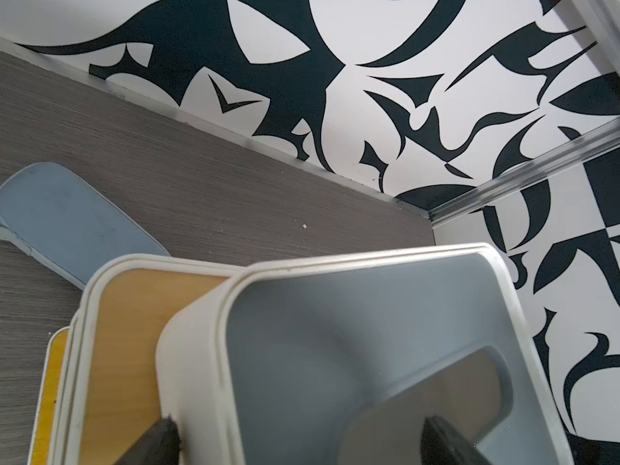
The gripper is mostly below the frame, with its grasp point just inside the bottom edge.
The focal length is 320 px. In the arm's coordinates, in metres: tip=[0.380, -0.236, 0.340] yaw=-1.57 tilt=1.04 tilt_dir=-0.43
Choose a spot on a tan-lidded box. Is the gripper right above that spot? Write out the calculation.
Tan-lidded box: at (123, 337)
Where the gripper would land: (113, 422)
Gap right in the image: about -0.044 m, after correcting for the viewing angle (in raw pixels, the point is right of the landing spot)
Gap up in the image: about 0.030 m
Image right, in the arm's axes = (cos(yaw), sin(yaw)) = (cos(-1.57), sin(-1.57)) = (0.001, -1.000)
Image up, in the arm's axes = (-sin(yaw), cos(yaw)) = (1.000, 0.001)
Move = gap right * image right + gap up * image up = -0.044 * (0.001, -1.000) + 0.030 * (1.000, 0.001) = (0.030, 0.044) m
Target = tip + move = (0.380, -0.236) + (0.030, 0.044) = (0.410, -0.192) m
Distance to move = sqrt(0.030^2 + 0.044^2) = 0.053 m
Lined up (within 0.02 m)? 0.053 >= 0.02, so no
